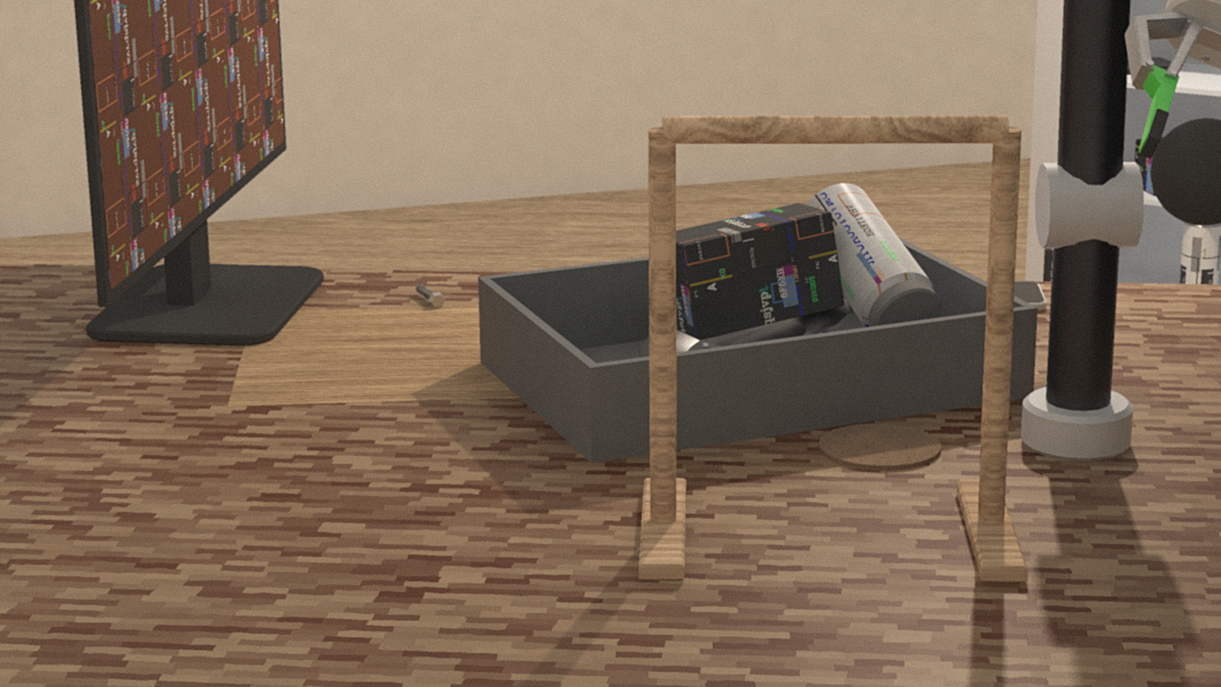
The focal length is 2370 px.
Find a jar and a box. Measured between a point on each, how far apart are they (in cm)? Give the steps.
Jar: pixel (875, 261), depth ≈ 190.4 cm
Box: pixel (756, 270), depth ≈ 190.2 cm
Difference in the image plane ≈ 9.5 cm
Depth difference = 190.4 − 190.2 = 0.2 cm
Straight-line distance = √(difference in the image plane² + depth difference²) = √(9.5² + 0.2²) = 9.5 cm
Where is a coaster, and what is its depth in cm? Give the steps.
Position in the image: (880, 446)
Edges: (819, 447), (940, 447)
Size in the image = 940 − 819 = 121 px
Actual size ≈ 9.1 cm
Depth = focal length × actual size ÷ size in the image = 2370 × 9.1 ÷ 121 = 178.2 cm
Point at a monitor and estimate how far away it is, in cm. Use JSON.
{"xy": [179, 163], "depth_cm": 204.6}
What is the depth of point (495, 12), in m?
5.249
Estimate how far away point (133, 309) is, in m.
2.122
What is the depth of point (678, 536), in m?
1.603
